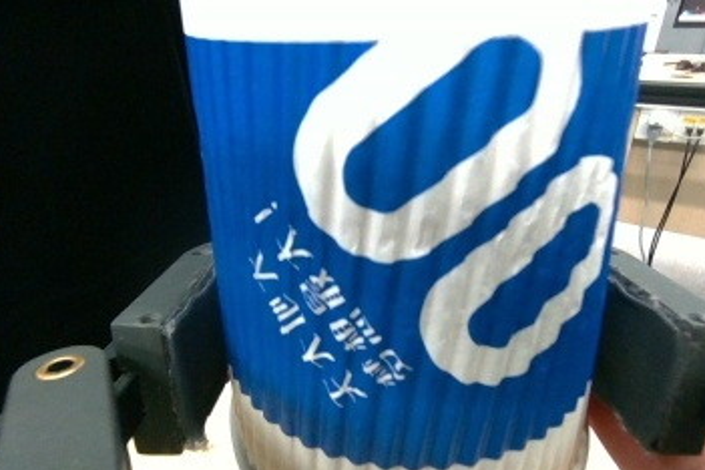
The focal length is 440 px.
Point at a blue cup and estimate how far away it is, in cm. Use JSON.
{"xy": [412, 250], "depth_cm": 5.3}
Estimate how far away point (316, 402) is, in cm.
6.3
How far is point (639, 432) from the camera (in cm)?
7.5
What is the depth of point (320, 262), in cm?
5.5
